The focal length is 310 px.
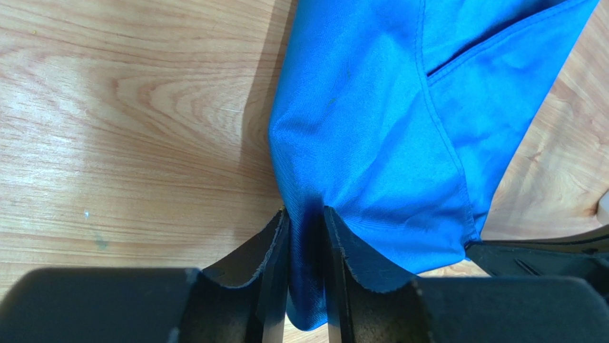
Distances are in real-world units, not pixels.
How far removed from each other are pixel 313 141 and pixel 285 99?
0.024m

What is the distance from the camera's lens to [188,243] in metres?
0.141

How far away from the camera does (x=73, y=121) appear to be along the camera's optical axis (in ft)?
0.347

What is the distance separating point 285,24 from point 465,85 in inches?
5.21

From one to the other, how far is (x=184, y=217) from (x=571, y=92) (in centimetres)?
35.9

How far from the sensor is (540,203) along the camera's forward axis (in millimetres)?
334

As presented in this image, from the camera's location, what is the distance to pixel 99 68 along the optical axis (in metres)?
0.105

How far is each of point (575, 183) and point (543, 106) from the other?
0.555 ft

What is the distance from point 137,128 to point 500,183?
284 mm

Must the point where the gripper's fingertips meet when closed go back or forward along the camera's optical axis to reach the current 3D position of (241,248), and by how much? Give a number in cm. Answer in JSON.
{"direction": "back", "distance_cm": 5.7}

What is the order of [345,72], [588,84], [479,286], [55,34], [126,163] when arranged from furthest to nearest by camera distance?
[588,84], [345,72], [126,163], [55,34], [479,286]

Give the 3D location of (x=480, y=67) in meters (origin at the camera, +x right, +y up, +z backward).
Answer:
(0.114, 0.071, -0.203)

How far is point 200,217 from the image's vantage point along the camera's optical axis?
140 millimetres

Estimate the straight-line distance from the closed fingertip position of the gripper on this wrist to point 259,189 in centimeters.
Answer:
2.6

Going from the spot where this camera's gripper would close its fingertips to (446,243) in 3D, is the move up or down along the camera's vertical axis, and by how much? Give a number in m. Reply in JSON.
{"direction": "down", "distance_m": 0.035}

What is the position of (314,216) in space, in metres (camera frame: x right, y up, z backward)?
(0.003, -0.019, -0.141)

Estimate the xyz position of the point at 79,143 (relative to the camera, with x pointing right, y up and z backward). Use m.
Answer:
(-0.081, 0.011, -0.108)

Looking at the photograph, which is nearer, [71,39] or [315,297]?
[71,39]

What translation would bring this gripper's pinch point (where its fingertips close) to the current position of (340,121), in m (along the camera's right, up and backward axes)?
(0.016, 0.045, -0.004)

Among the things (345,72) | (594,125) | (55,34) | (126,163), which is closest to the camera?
(55,34)

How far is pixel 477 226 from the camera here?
0.867 feet

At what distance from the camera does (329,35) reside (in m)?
0.135

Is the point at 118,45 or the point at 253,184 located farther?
the point at 253,184

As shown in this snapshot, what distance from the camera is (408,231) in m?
0.212

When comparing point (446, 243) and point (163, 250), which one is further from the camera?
point (446, 243)

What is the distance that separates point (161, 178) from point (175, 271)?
104 mm

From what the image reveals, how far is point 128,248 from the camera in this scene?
127 millimetres
